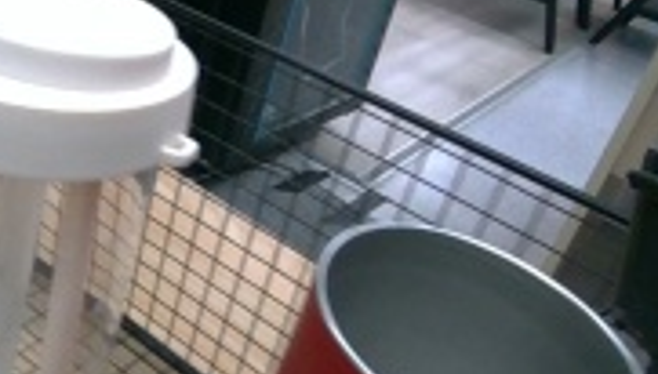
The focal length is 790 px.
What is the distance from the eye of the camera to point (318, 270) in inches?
8.28

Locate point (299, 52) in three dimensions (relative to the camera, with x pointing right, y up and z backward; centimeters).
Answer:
(-6.9, 29.8, -175.5)

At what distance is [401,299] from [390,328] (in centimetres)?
1.1

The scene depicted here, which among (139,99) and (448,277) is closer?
(139,99)

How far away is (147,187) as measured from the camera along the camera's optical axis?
0.693 ft

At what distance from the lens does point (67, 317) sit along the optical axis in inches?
8.42

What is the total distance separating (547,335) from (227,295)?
199 mm

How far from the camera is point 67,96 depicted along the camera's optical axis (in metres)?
0.18

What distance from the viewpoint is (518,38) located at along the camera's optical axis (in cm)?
322.2

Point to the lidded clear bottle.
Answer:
(19,248)

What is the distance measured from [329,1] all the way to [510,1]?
2.08 metres

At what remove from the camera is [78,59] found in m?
0.18

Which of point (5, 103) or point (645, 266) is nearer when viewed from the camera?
point (645, 266)

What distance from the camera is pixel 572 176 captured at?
226.5 cm

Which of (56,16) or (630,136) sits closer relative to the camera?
(56,16)

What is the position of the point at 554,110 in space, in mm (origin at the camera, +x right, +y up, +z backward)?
(681, 246, -2652)

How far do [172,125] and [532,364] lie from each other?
5.02 inches

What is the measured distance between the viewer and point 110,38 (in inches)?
7.43
